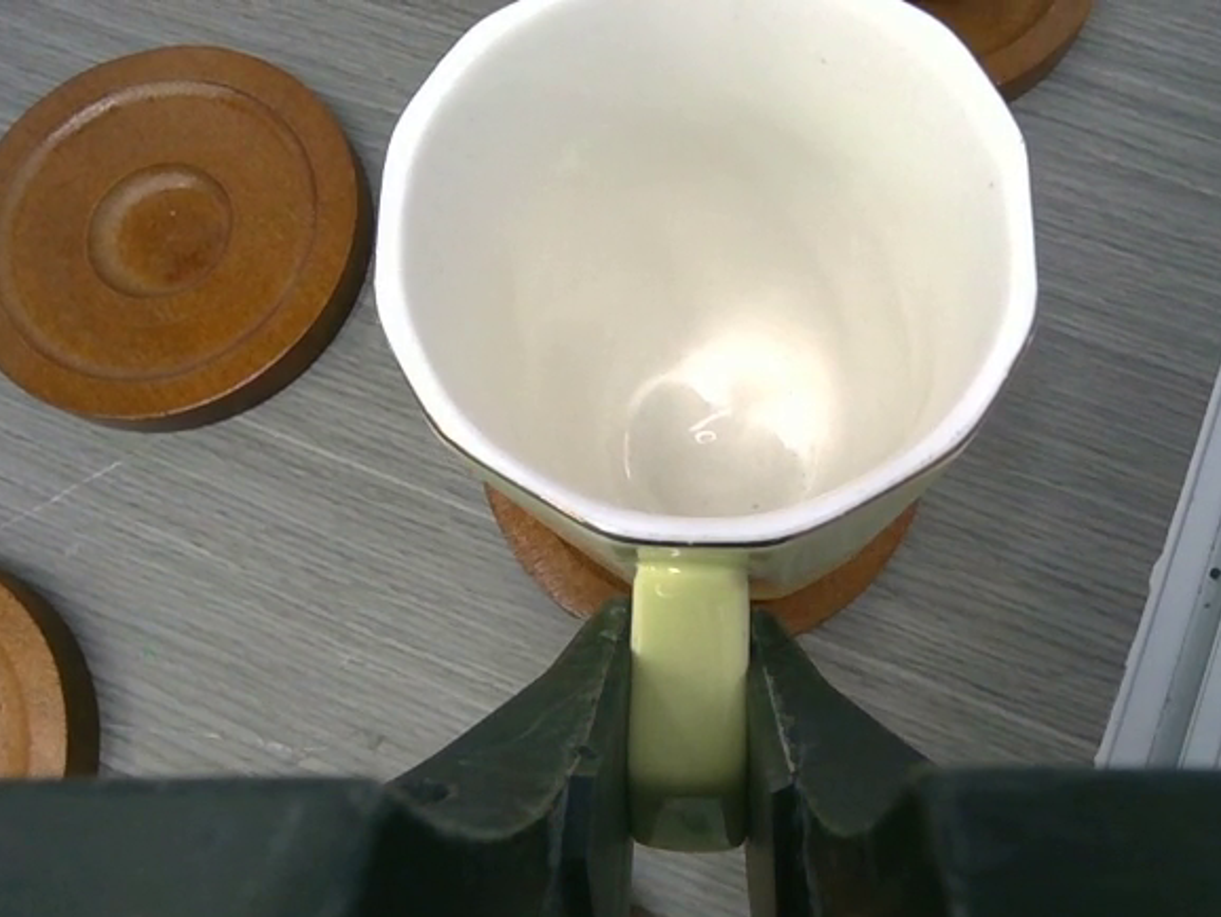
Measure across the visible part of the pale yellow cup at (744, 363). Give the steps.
Real size ≈ 7.3 cm
Edges: (495, 487), (1029, 222)
Apparent size = √((1029 − 495)² + (487 − 222)²) = 596 px
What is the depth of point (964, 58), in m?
0.12
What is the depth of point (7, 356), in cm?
23.5
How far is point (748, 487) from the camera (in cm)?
17.5
